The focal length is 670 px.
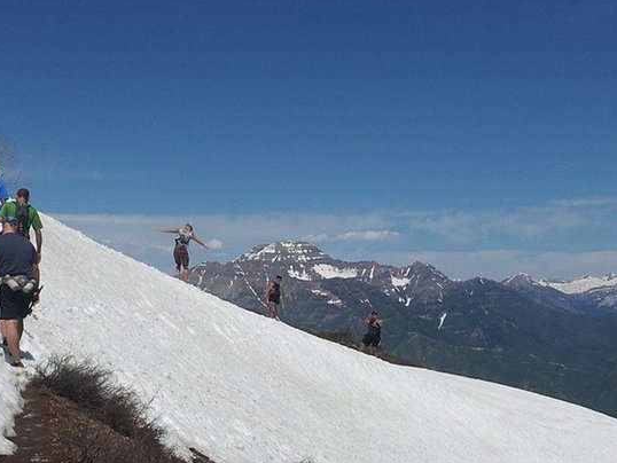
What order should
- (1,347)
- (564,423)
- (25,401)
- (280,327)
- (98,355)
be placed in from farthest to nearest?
(564,423)
(280,327)
(98,355)
(1,347)
(25,401)

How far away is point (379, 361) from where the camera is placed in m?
33.1

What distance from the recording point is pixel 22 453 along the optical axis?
795cm

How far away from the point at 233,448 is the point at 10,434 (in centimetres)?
655

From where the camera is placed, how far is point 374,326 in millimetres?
35883

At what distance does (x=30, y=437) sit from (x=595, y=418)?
37.8m

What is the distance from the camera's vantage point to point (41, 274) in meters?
20.1

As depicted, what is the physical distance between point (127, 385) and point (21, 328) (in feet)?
13.8

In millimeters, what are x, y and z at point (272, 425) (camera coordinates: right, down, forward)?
(-980, 5244, 17828)

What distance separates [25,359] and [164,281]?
1544 centimetres

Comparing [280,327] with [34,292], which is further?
[280,327]

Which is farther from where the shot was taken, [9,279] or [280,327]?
[280,327]

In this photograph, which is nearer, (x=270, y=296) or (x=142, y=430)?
(x=142, y=430)

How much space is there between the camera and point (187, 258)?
28614 millimetres

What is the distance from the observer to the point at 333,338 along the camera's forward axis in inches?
1726

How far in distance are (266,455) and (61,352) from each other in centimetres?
520

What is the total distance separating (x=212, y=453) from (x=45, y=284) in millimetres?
8901

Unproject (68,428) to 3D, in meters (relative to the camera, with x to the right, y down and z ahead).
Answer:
(-3.41, 2.79, 9.18)

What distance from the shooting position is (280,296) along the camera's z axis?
33.1 metres

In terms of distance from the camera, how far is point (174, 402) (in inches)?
616

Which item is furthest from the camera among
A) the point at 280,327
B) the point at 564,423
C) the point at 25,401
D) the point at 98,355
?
the point at 564,423

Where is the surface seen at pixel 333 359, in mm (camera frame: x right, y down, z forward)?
(1061, 5619, 29308)

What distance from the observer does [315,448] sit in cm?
1806
